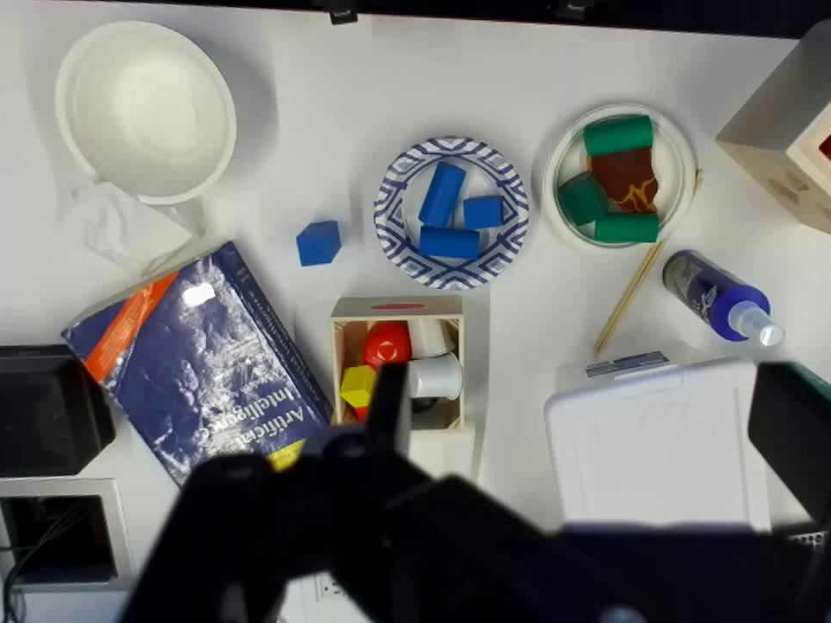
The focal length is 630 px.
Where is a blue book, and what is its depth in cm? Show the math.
Pixel: (183, 347)
Edge pixels: (131, 422), (284, 329)
Apparent size = √((284 - 131)² + (422 - 329)²) = 179 px
Actual size ≈ 18.9 cm
Depth = focal length × actual size / apparent size = 630 × 18.9 / 179 = 66.5 cm
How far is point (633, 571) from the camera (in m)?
0.09
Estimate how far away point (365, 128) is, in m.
0.63
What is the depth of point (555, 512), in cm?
78.9
